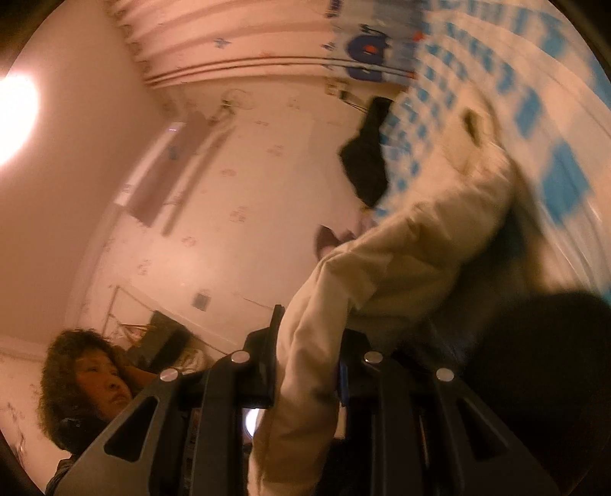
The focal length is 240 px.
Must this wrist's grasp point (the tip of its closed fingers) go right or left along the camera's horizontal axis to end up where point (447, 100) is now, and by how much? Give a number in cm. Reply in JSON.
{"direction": "right", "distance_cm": 41.9}

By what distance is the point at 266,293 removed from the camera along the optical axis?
107.4 centimetres

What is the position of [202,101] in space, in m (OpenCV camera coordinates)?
(-0.856, -1.249, 1.473)

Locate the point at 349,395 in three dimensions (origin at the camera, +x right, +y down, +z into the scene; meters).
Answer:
(0.013, 0.044, 0.062)

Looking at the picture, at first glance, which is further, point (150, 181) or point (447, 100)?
point (150, 181)

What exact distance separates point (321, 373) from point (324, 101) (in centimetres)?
161.1

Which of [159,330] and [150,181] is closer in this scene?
[159,330]

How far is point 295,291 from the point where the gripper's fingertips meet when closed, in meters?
0.956

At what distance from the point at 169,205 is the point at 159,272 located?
441 millimetres

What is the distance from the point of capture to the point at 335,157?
1.336m

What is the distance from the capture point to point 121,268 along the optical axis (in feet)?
3.744

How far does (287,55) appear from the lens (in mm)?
918

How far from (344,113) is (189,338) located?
1.601 m

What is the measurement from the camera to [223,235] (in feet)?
3.919

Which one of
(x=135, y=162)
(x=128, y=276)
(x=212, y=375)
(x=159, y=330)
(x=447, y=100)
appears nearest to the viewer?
(x=212, y=375)

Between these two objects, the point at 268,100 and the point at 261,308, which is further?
the point at 268,100

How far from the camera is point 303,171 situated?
4.329 ft

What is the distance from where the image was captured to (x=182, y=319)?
1.031 m

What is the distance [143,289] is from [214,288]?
0.477 metres

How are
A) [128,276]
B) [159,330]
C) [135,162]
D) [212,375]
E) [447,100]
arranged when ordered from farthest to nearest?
[135,162] → [128,276] → [159,330] → [447,100] → [212,375]

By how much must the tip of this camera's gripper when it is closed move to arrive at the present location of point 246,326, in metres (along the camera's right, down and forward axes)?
(-0.280, 0.293, 0.892)

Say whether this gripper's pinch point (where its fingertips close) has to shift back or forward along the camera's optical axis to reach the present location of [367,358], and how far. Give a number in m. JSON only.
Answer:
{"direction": "back", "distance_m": 0.054}

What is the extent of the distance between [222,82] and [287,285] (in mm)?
1519

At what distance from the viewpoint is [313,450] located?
0.216 ft

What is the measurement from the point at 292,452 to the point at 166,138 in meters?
1.705

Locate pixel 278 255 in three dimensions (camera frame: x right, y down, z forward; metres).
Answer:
(-0.142, 0.007, 1.143)

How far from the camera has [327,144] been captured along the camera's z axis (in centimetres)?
138.0
